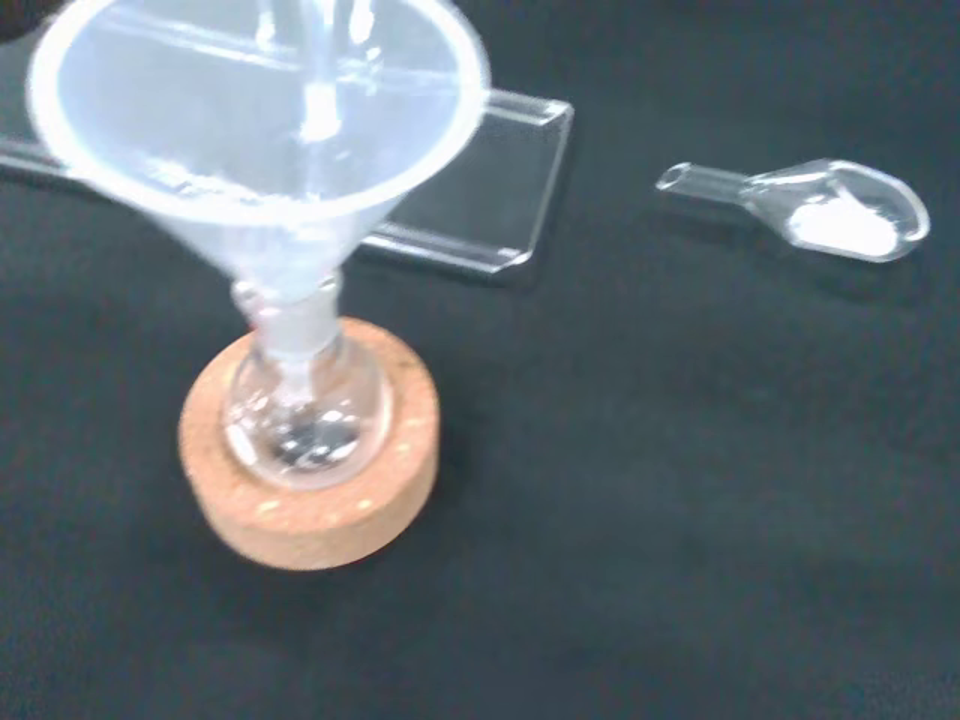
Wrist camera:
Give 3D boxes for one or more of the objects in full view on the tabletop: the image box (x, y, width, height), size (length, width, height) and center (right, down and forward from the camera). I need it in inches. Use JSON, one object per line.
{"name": "glass weighing funnel", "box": [656, 159, 274, 103], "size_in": [4.2, 1.1, 1.0], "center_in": [5.1, -2.5, 14.8]}

